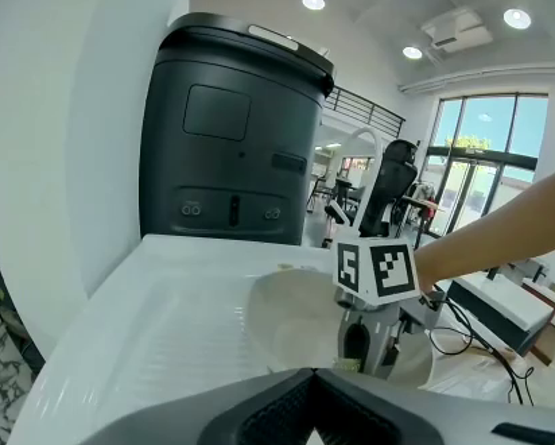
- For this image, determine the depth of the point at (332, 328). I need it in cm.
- About 33.3 cm from the camera.
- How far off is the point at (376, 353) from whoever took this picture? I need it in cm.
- About 16.7 cm.
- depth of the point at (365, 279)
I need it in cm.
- 16.8 cm.
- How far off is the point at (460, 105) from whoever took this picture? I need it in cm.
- Its depth is about 404.4 cm.
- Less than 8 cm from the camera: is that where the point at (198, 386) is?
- No.
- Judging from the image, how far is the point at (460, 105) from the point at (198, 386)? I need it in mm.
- ~7203 mm
